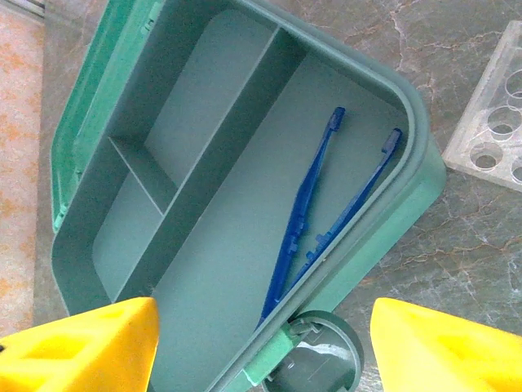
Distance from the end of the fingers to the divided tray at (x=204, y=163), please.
8.4 cm.
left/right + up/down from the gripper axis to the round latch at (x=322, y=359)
Right by 2.4 cm, then down by 4.7 cm.
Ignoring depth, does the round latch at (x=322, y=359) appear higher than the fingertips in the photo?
No.
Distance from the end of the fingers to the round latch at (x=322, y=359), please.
5.6 cm.
